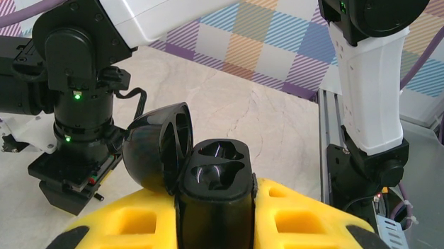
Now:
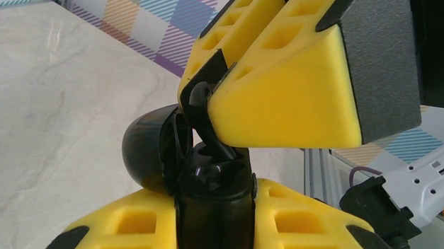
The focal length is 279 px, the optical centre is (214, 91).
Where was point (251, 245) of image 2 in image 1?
on the gripper
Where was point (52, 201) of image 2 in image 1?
hidden
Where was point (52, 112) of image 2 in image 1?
hidden
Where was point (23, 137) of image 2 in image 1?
hidden
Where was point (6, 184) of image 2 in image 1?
hidden
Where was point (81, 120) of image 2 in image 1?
hidden
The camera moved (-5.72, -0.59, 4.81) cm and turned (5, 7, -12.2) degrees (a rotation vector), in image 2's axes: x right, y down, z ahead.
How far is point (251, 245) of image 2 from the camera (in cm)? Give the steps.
Same point in image 1: it moves with the camera, so can't triangulate
Depth ≈ 7.1 cm
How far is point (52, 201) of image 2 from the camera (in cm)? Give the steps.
Same point in image 1: hidden, so can't triangulate
Depth ≈ 31.6 cm
